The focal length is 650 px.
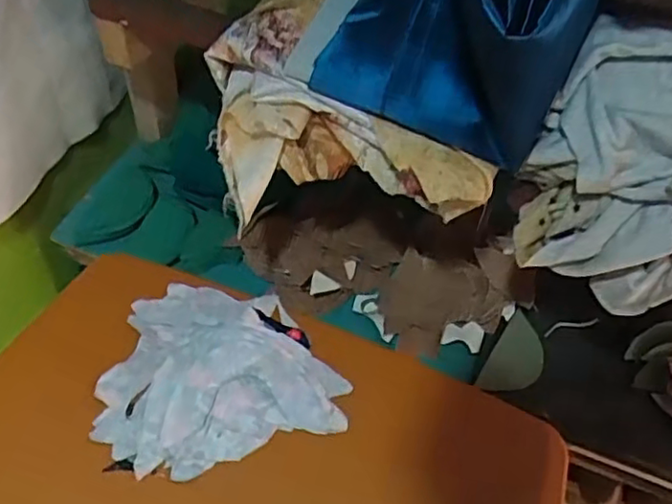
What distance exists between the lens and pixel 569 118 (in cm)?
48.9

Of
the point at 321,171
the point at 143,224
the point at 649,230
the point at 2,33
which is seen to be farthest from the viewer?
the point at 143,224

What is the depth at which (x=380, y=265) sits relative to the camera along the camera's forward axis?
0.757 m

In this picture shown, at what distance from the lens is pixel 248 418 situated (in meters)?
0.533

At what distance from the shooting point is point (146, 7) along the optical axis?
643mm

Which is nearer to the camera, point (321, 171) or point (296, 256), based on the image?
point (321, 171)

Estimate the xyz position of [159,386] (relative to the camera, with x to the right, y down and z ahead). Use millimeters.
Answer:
(-143, 109, 529)

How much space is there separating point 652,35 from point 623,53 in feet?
0.071

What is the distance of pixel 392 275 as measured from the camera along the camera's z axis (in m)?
0.757

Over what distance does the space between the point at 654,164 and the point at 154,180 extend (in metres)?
0.571

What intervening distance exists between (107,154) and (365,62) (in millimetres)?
519

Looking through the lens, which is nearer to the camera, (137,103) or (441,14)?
(441,14)

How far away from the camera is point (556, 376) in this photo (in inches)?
31.72

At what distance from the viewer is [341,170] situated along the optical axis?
1.909 feet

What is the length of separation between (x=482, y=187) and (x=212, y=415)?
0.279 m

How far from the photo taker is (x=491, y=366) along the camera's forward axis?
685 millimetres

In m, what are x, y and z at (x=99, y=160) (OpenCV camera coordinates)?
(-0.321, -0.124, 0.886)

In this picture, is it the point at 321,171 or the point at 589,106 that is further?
the point at 321,171

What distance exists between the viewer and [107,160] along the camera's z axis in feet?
2.948

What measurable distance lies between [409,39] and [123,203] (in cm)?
43.3

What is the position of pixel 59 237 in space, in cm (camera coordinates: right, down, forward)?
(-32.7, -1.8, 77.4)

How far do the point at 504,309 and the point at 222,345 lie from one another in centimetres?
32.4

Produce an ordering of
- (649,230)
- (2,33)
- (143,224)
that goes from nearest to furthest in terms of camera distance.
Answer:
(649,230)
(2,33)
(143,224)
